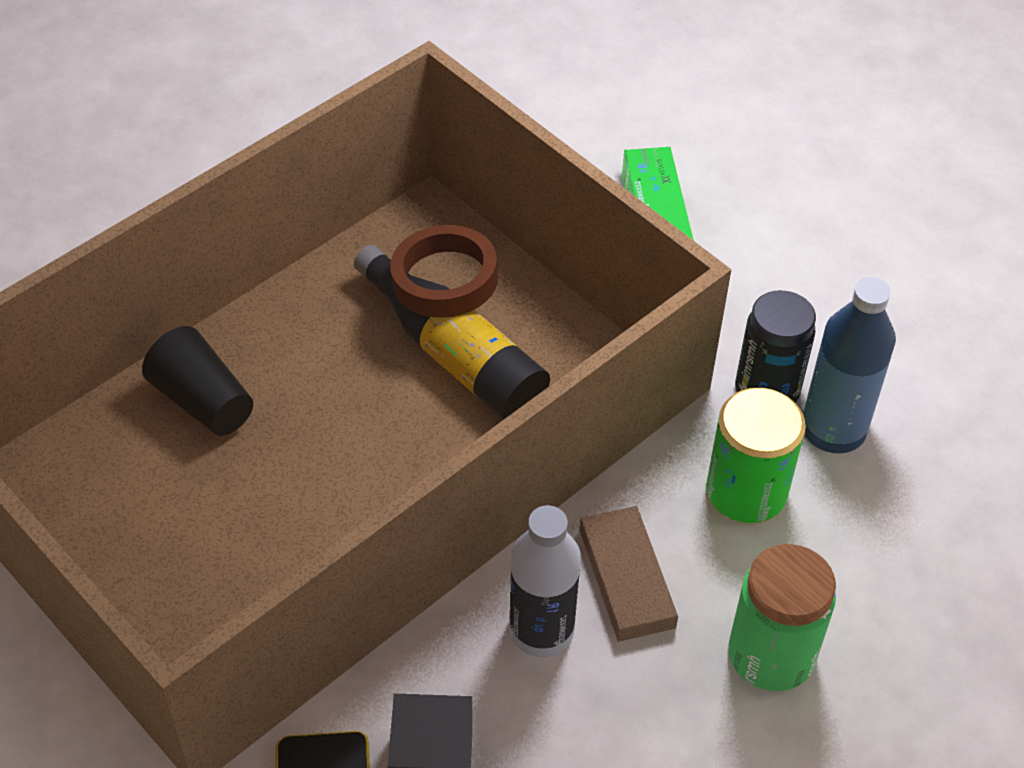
**Question:** Estimate how far from the lens the point at column 879, row 337 is. Roughly is fine. Use a full sentence.
**Answer:** The estimated depth of the point at column 879, row 337 from the camera is 143 cm.

**Question:** the depth at the can @ column 754, row 455? Roughly is fine. Use a full sentence.
**Answer:** Looking through the camera, the can @ column 754, row 455 is about 141 cm away.

**Question:** the bottle @ column 544, row 585 further than 230 cm from cam
(yes/no)
**Answer:** no

